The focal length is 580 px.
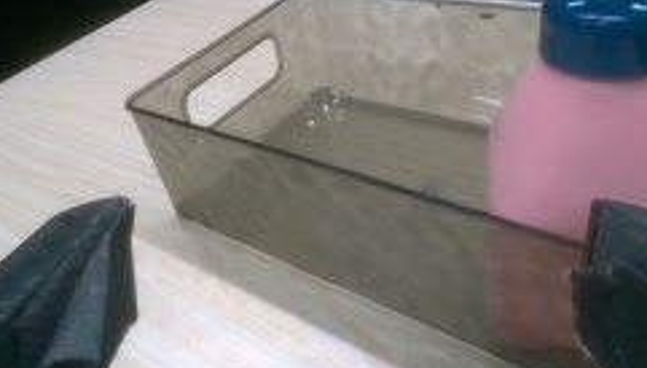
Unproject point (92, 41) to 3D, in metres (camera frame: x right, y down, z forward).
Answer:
(-0.233, -0.143, 0.578)

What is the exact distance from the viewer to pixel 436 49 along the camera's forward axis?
0.350 m

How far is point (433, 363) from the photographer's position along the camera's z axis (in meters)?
0.237

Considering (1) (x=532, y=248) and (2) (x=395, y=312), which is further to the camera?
(2) (x=395, y=312)

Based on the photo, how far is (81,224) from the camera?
85 mm

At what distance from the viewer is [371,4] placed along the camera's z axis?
0.357 metres

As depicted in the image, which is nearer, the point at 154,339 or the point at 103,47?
the point at 154,339

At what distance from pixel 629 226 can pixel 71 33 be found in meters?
1.169

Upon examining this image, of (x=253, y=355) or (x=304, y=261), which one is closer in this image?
(x=253, y=355)

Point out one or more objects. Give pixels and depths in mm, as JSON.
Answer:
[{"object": "bottle", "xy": [600, 135], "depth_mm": 169}]

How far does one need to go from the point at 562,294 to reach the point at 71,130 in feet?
1.244

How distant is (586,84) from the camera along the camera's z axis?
0.554 ft

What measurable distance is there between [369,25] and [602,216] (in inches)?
11.47

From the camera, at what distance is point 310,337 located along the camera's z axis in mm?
257

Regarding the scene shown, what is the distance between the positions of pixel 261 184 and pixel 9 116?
0.328m

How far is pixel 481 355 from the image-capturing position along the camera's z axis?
0.236 metres

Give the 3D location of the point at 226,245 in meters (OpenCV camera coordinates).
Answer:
(-0.052, 0.033, 0.310)

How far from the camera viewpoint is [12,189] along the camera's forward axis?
392 mm
